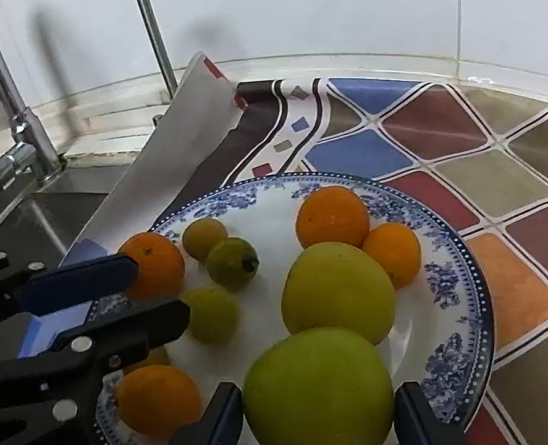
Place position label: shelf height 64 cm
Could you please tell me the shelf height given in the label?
The shelf height given is 64 cm.
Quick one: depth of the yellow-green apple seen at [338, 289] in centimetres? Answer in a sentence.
The distance from the camera to the yellow-green apple seen at [338, 289] is 14.4 centimetres.
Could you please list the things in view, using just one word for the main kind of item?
Fruit
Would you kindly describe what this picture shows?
A black gripper is holding a round yellow-green fruit over a patterned plate with other green and orange fruits, on a colourful covering beside a sink.
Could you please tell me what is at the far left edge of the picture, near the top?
A metal faucet
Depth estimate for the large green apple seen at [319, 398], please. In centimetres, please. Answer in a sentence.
The camera sees the large green apple seen at [319, 398] at a depth of 9.7 centimetres.
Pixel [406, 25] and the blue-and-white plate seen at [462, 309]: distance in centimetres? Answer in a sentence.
The estimated distance from the blue-and-white plate seen at [462, 309] to pixel [406, 25] is 24.6 centimetres.
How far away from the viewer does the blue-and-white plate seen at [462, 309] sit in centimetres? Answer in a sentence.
From where the picture was taken, the blue-and-white plate seen at [462, 309] is about 16.1 centimetres away.
